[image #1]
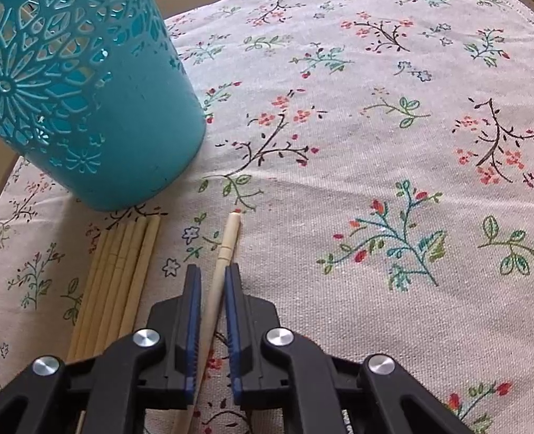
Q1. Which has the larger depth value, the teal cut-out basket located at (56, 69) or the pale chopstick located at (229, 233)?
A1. The pale chopstick is further away.

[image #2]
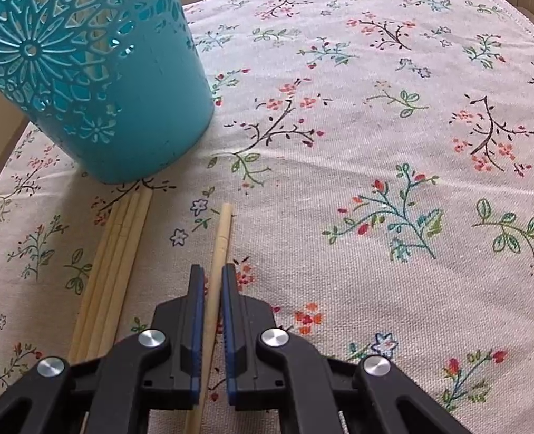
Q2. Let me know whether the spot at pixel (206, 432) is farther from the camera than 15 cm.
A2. No.

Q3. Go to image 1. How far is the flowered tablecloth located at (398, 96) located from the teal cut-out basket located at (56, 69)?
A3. About 16.2 cm, straight-line.

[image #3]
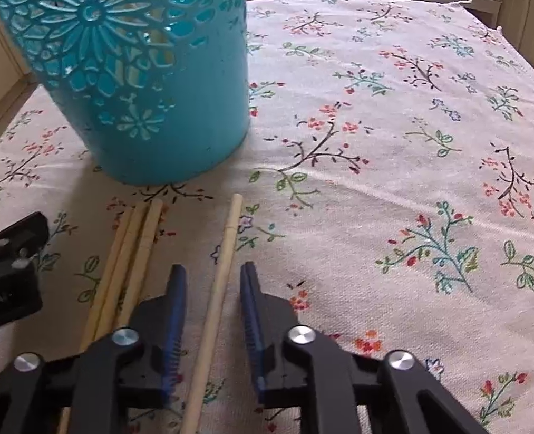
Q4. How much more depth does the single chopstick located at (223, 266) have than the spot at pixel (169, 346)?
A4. The gap is 5.3 cm.

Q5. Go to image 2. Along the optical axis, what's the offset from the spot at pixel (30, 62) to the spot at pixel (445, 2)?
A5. 10.7 cm more distance.

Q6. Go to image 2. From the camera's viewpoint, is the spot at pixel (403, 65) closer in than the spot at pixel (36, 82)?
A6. No.

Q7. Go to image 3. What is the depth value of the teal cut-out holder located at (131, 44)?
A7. That's 9.6 cm.

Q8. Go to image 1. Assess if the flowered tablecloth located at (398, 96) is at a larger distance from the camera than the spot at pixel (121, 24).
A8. Yes.

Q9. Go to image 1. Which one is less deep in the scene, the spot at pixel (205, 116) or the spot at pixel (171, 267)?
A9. The spot at pixel (171, 267) sits closer.

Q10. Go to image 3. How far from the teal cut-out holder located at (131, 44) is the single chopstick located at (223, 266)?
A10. The distance is about 9.4 cm.

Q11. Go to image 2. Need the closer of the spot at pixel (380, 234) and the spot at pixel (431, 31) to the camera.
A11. The spot at pixel (380, 234) is the nearer one.

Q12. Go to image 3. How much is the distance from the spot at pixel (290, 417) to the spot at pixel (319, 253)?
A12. 6.6 cm or so.

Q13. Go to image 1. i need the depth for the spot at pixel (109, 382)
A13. Its depth is about 5.8 cm.

